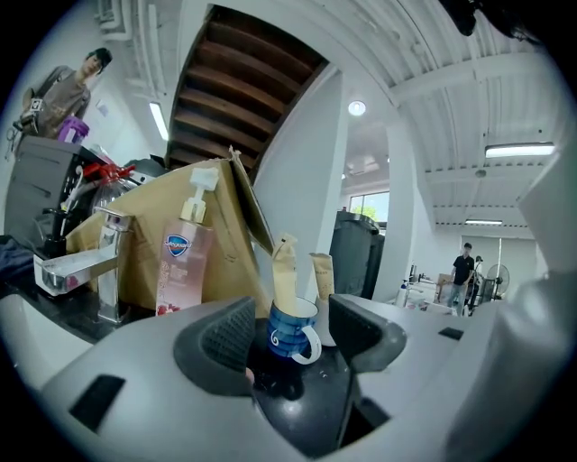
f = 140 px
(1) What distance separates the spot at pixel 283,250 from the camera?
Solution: Approx. 179 millimeters
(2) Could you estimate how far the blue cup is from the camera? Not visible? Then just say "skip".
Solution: Approx. 162 millimeters
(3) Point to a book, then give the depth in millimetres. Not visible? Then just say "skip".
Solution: skip
